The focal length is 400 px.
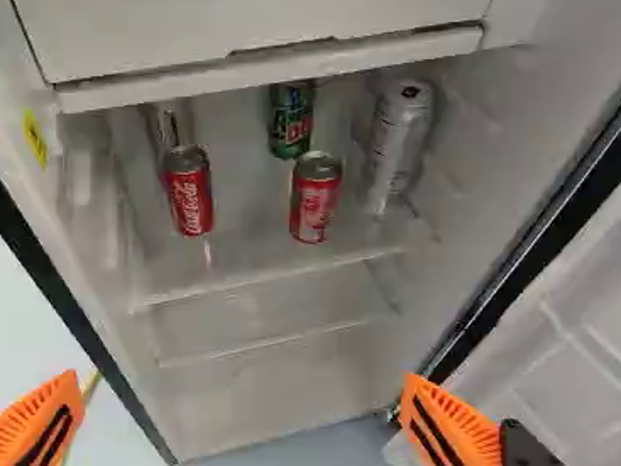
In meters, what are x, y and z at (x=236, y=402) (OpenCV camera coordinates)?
(-0.144, 0.333, 0.744)

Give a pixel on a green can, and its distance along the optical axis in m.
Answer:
(291, 122), 0.616 m

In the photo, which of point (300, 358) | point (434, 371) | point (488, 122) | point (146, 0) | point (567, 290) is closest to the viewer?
point (146, 0)

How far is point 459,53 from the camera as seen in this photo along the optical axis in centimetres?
38.7

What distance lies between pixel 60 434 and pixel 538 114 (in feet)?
1.405

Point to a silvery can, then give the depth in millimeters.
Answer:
(170, 126), 515 millimeters

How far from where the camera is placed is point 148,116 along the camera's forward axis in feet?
1.657

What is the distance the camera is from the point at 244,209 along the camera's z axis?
2.407 feet

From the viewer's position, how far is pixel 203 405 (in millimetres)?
729

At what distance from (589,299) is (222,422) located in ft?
2.015

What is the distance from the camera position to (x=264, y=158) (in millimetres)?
695

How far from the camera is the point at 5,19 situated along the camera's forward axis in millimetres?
228

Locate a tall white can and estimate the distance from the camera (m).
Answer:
[400,143], 0.510 m

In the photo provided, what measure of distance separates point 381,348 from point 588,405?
42.1cm

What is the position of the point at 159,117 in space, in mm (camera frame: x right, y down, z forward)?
(-188, -142, 504)

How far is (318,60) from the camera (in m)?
0.338

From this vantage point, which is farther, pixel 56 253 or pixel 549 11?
pixel 549 11

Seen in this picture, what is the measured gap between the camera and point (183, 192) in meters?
0.479

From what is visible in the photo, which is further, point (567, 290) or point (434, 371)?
point (434, 371)

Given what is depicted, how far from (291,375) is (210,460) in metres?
0.229
